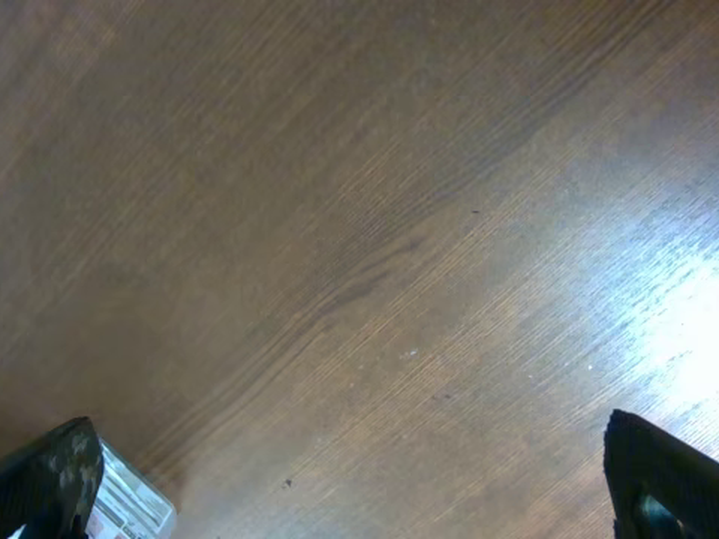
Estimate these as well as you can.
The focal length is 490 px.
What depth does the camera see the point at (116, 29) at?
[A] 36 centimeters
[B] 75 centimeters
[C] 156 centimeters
A
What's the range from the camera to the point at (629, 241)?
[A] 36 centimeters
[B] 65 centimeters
A
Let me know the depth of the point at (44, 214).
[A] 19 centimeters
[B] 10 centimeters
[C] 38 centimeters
C
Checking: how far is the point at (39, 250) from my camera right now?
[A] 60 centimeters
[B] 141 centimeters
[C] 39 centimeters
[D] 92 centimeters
C
